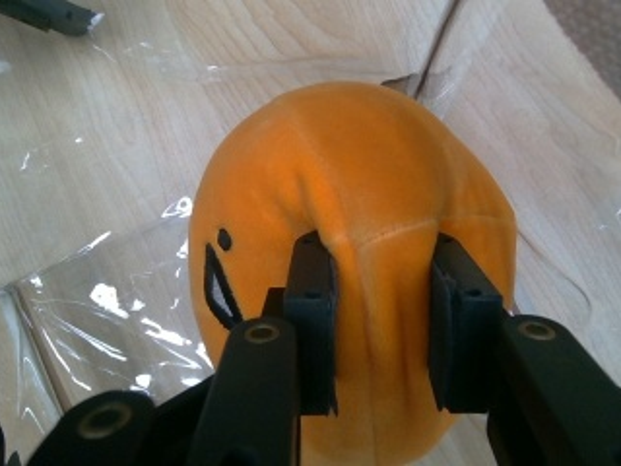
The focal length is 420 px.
Q: how far away is the spot at pixel (x=538, y=298) from the camera in this shot
Give it in millimeters. Format: JSON
A: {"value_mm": 211}
Q: I'm checking: the spot at pixel (x=457, y=189) further than 70 mm from the camera? Format: JSON
A: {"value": true}
Q: Give me the range from the camera to the spot at pixel (x=507, y=39). Give it in millimeters. Format: JSON
A: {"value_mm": 217}
Q: Which one's nearer, the spot at pixel (x=521, y=70) or the spot at pixel (x=373, y=399)? Format: JSON
A: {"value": "spot at pixel (x=373, y=399)"}
Q: I want the depth gap: how far behind the spot at pixel (x=457, y=268) is the spot at pixel (x=72, y=356), in millimeters? Format: JSON
A: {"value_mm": 148}
Q: Roughly how far is the spot at pixel (x=457, y=189) from the spot at pixel (x=373, y=399) in the actual scene, in millimeters? Format: JSON
A: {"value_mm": 57}
Q: What's the length of the vector from the spot at pixel (x=72, y=356) to the spot at pixel (x=538, y=298), in millimeters? Format: JSON
A: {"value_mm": 247}
